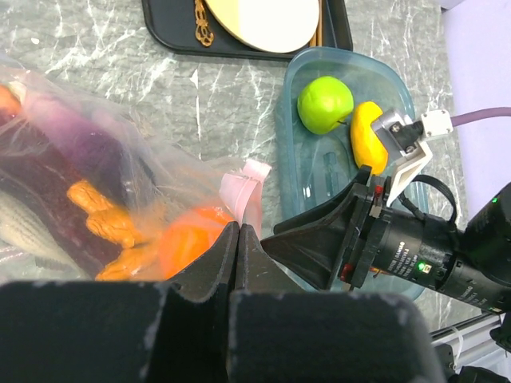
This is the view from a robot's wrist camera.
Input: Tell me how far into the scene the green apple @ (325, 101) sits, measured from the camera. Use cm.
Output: ~42.6 cm
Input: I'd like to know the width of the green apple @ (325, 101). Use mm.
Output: ~79 mm
